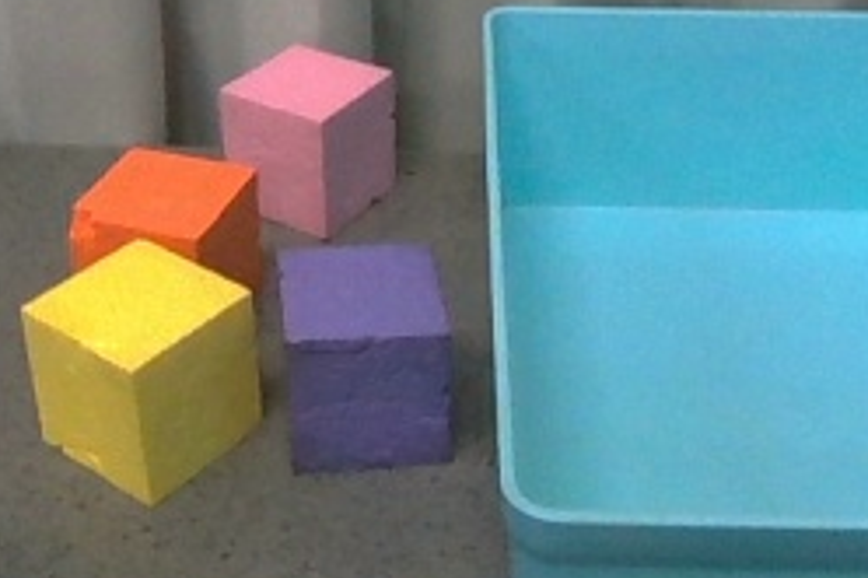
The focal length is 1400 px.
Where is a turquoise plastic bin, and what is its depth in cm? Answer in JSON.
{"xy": [852, 296], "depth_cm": 60.2}
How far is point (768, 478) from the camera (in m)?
0.502
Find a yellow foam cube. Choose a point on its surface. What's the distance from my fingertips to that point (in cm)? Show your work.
Where the fingertips would meet: pixel (486, 512), depth ≈ 10.0 cm
Yellow foam cube: pixel (145, 341), depth ≈ 47.5 cm
Ahead = object depth - fingertip depth = 47.5 - 10.0 = 37.5 cm
Right of the fingertips ≈ -8.7 cm
Down from the fingertips ≈ 2.6 cm
Straight-line distance = √(ahead² + right² + down²) = √(37.5² + (-8.7)² + 2.6²) = 38.6 cm
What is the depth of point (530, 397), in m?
0.544
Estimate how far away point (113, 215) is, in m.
0.551
